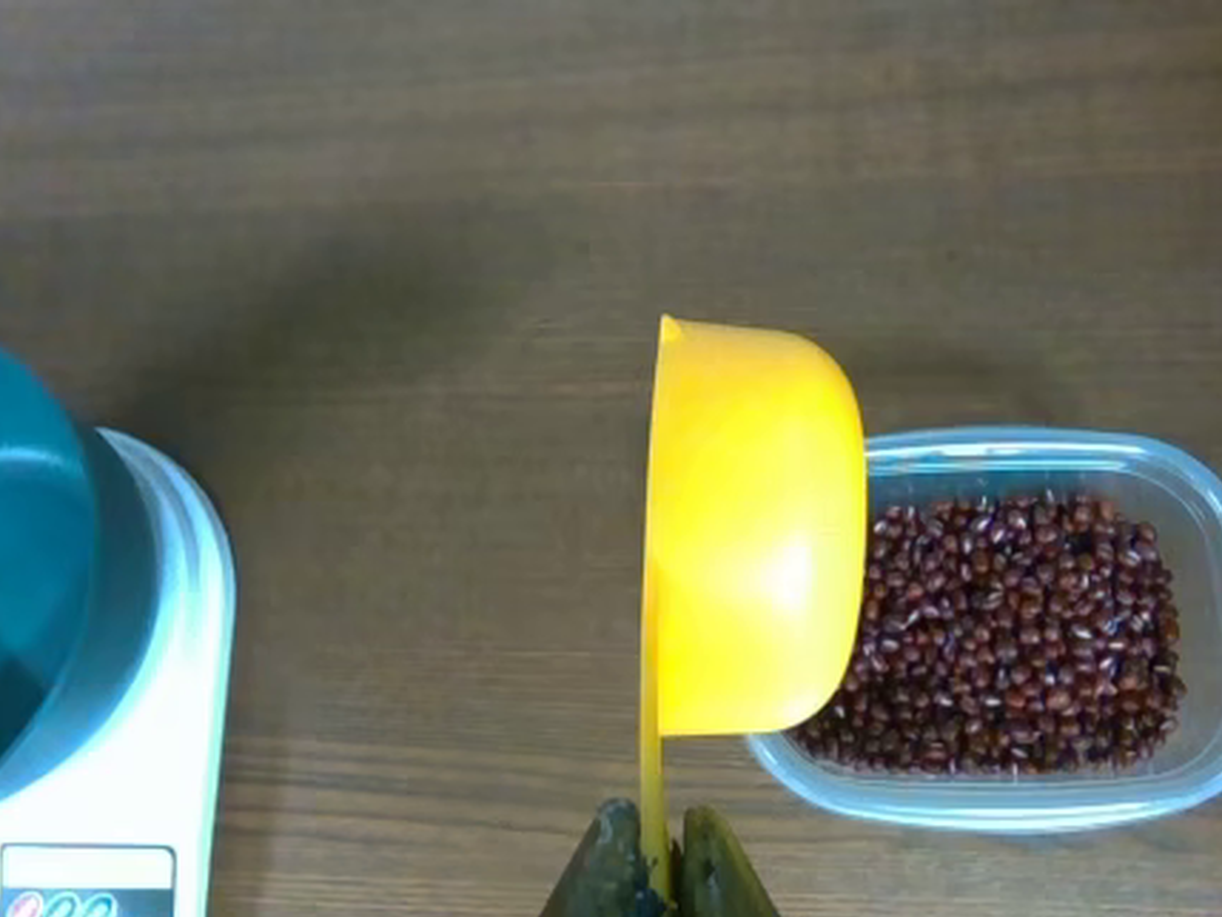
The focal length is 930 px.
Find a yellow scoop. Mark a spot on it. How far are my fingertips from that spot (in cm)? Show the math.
Where the fingertips would meet: pixel (671, 850), depth ~ 9.5 cm
Yellow scoop: pixel (753, 516), depth ~ 10.0 cm
Ahead = object depth - fingertip depth = 10.0 - 9.5 = 0.5 cm
Right of the fingertips ~ 0.9 cm
Down from the fingertips ~ -3.4 cm
Total distance = sqrt(ahead**2 + right**2 + down**2) = sqrt(0.5**2 + 0.9**2 + (-3.4)**2) = 3.6 cm
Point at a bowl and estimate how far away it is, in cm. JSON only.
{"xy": [969, 459], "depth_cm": 29.8}
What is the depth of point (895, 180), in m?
0.402
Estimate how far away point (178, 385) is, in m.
0.402
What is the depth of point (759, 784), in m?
0.345
